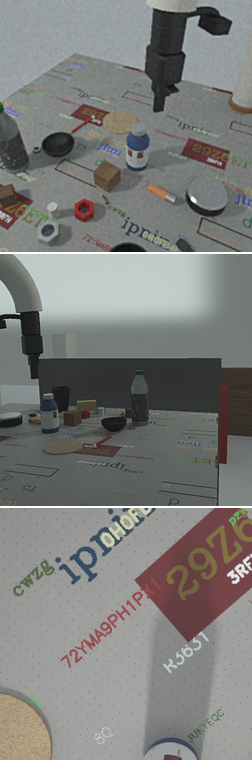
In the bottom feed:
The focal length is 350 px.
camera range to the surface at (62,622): 13in.
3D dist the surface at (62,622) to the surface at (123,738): 5in.
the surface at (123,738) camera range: 13in.
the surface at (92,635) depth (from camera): 13in.
